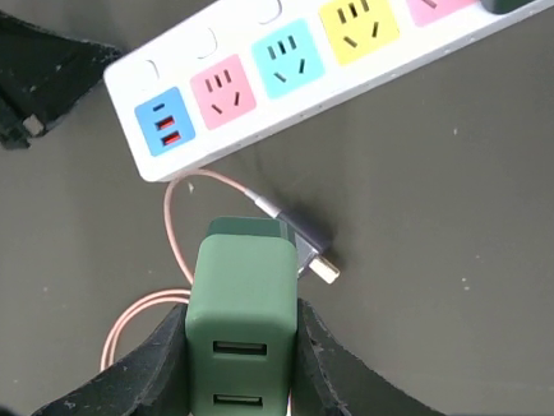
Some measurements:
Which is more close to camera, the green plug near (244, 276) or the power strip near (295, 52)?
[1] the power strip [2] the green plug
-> 2
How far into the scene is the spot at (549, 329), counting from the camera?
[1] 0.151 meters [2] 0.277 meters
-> 2
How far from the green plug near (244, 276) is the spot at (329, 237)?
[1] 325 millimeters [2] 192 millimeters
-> 2
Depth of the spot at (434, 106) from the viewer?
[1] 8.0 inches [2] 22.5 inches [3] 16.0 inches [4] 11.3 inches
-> 4
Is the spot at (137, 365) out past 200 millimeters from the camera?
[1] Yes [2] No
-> 2
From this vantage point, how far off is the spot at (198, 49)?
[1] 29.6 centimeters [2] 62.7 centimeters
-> 1
